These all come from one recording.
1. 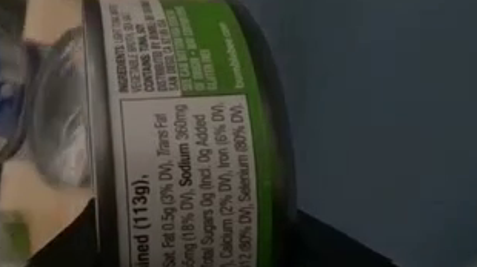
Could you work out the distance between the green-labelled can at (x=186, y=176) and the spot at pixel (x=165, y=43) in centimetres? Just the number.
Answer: 2.5
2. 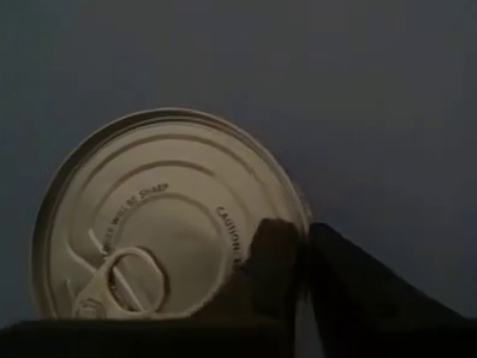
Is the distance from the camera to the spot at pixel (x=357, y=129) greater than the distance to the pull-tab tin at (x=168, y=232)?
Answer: Yes.
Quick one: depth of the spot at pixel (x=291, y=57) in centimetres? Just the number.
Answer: 14.1
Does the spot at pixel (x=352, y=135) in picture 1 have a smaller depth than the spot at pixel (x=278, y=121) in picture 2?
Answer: No.
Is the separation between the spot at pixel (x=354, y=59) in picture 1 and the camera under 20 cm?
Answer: No.
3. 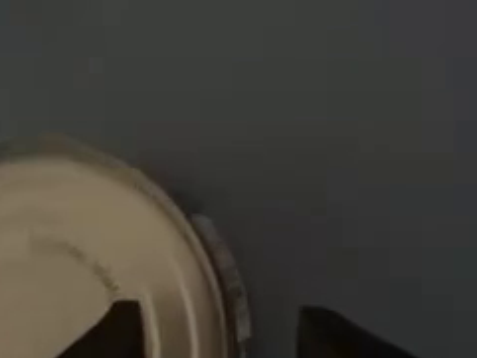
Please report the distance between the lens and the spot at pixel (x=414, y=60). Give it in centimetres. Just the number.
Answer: 15.7
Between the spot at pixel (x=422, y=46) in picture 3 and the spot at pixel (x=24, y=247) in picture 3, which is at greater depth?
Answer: spot at pixel (x=422, y=46) in picture 3
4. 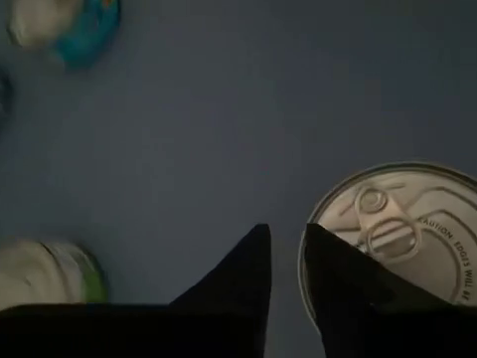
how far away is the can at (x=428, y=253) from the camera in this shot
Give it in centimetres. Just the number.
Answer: 11.5
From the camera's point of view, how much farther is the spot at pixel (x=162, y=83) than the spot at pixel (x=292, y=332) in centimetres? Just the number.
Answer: 7.3
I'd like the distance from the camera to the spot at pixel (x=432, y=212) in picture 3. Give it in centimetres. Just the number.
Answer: 15.2
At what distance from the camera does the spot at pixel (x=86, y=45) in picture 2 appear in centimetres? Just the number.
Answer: 16.5
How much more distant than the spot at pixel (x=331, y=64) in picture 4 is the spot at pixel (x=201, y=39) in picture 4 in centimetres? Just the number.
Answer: 4.3
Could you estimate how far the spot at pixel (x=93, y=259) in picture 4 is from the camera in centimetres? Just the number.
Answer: 21.0
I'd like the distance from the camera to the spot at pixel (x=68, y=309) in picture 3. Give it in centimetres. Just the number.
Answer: 13.0
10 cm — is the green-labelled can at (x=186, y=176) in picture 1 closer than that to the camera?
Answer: Yes.
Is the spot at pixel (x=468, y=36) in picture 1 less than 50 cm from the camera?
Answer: Yes.
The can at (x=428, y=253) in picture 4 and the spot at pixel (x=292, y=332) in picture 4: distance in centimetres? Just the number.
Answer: 7.8
